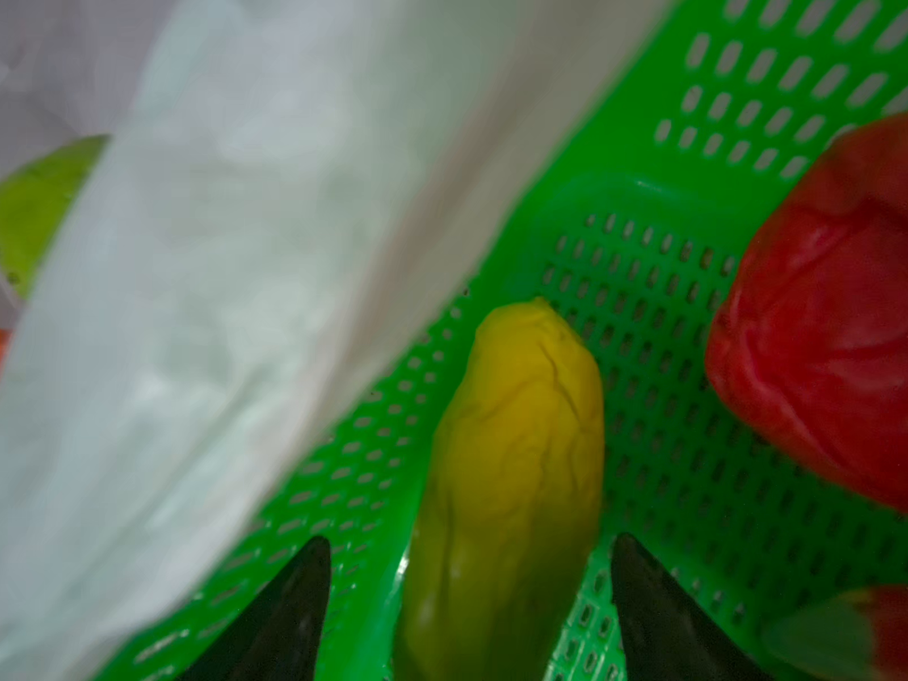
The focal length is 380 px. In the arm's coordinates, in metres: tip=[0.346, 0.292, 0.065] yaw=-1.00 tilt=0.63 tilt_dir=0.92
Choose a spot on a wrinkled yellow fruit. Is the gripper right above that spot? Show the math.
Wrinkled yellow fruit: at (516, 449)
Where the gripper would land: (467, 555)
Offset right in the image ≈ 0.012 m
Offset up in the image ≈ 0.023 m
Image right, in the arm's axes = (cos(yaw), sin(yaw)) = (cos(-1.00), sin(-1.00)) = (0.540, -0.841)
Image up, in the arm's axes = (-sin(yaw), cos(yaw)) = (0.841, 0.540)
Move = offset right × image right + offset up × image up = 0.012 × (0.540, -0.841) + 0.023 × (0.841, 0.540) = (0.026, 0.002) m
Goal = tip + move = (0.346, 0.292) + (0.026, 0.002) = (0.372, 0.294) m
Distance to move = √(0.026² + 0.002²) = 0.026 m
Lined up (within 0.02 m)? 0.026 ≥ 0.02, so no
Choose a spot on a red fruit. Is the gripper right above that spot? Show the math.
Red fruit: at (878, 331)
Where the gripper would land: (467, 555)
Offset right in the image ≈ 0.076 m
Offset up in the image ≈ 0.048 m
Image right, in the arm's axes = (cos(yaw), sin(yaw)) = (cos(-1.00), sin(-1.00)) = (0.540, -0.841)
Image up, in the arm's axes = (-sin(yaw), cos(yaw)) = (0.841, 0.540)
Move = offset right × image right + offset up × image up = 0.076 × (0.540, -0.841) + 0.048 × (0.841, 0.540) = (0.081, -0.038) m
Goal = tip + move = (0.346, 0.292) + (0.081, -0.038) = (0.427, 0.254) m
Distance to move = √(0.081² + (-0.038)²) = 0.089 m
Lined up (within 0.02 m)? 0.089 ≥ 0.02, so no
